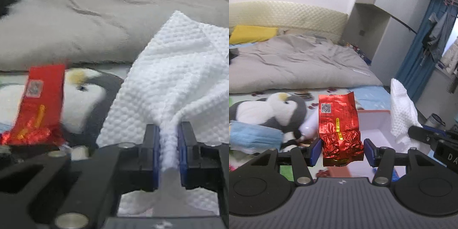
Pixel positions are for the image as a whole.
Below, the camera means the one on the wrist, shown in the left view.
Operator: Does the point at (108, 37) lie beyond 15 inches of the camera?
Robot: Yes.
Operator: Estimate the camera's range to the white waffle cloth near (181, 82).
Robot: I'd estimate 6.3 inches.
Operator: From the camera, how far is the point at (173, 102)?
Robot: The camera is 6.0 inches from the point at (173, 102).
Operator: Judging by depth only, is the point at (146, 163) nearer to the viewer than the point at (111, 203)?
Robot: No.
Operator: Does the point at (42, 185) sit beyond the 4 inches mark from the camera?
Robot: No.
